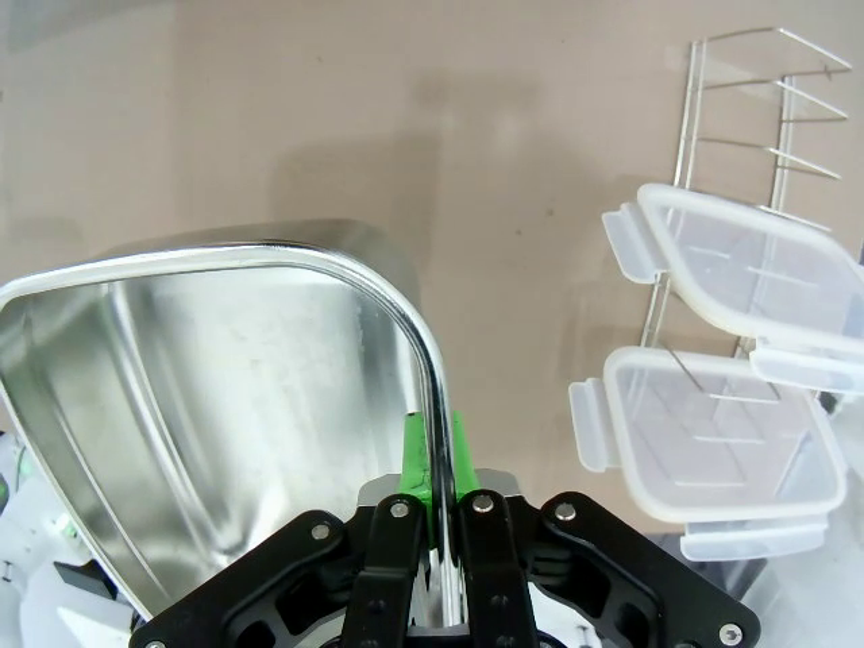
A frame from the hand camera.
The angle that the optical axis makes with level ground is 69°.
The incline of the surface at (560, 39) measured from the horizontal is 0°.
